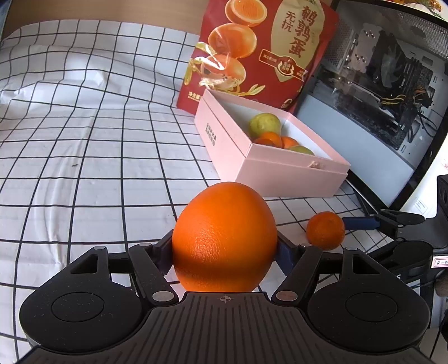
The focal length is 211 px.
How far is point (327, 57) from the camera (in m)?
0.41
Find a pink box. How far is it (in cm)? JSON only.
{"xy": [280, 171], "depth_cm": 23.7}
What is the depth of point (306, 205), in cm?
28.0
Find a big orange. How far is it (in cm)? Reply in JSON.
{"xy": [224, 238], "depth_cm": 10.4}
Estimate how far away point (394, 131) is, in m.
0.35
